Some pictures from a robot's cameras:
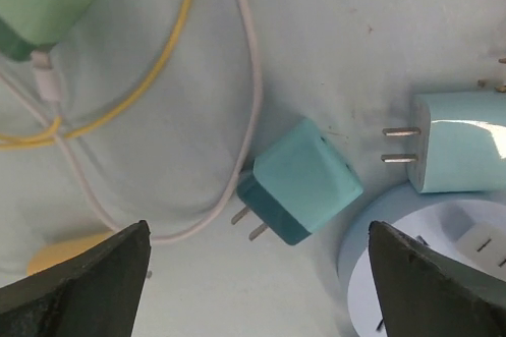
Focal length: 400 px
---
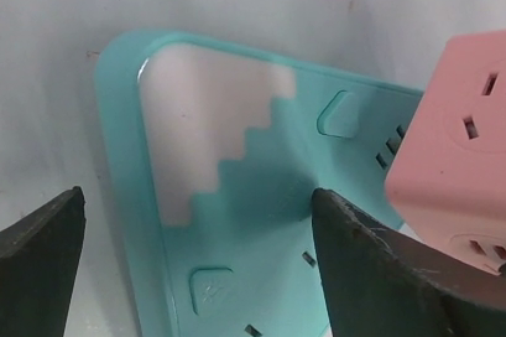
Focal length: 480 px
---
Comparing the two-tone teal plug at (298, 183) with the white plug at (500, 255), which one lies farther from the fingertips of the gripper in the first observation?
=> The white plug.
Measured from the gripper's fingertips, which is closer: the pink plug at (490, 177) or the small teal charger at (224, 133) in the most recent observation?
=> The small teal charger.
